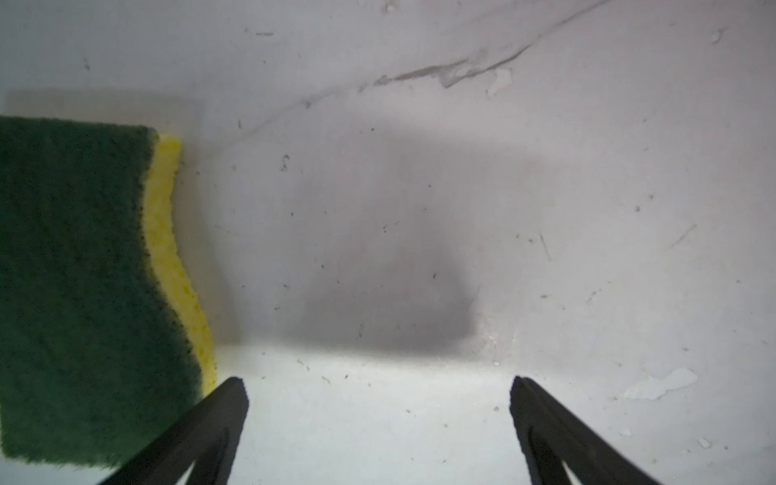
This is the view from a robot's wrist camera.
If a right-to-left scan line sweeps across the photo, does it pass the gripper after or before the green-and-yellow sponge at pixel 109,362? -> before
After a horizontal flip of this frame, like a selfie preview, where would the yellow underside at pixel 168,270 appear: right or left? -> right
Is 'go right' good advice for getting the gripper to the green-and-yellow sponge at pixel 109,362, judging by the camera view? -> no
